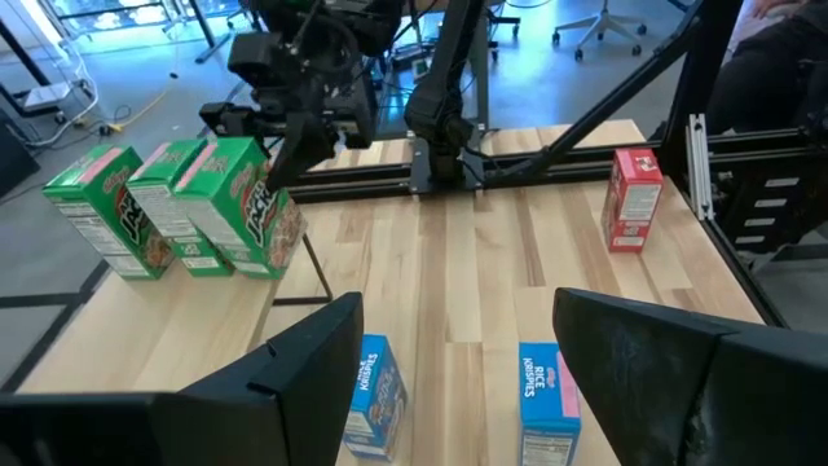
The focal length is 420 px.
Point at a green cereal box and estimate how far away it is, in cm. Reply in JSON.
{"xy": [91, 196], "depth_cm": 36.1}
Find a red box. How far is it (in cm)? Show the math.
Pixel: (634, 189)
Edges: (621, 251), (642, 149)
Size in the image = sqrt((642 - 621)**2 + (251 - 149)**2) = 104 px
Physical size ~ 13.6 cm
Depth = focal length * physical size / size in the image = 420 * 13.6 / 104 = 54.9 cm
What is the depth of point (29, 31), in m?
3.780
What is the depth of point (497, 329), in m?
0.512
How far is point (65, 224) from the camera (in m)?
2.344
